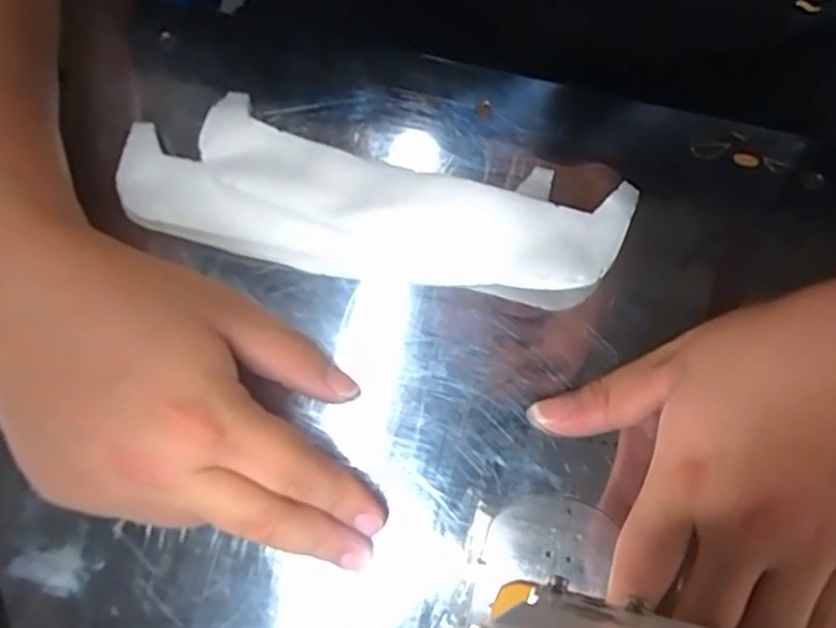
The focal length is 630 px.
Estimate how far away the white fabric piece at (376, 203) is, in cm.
29.0
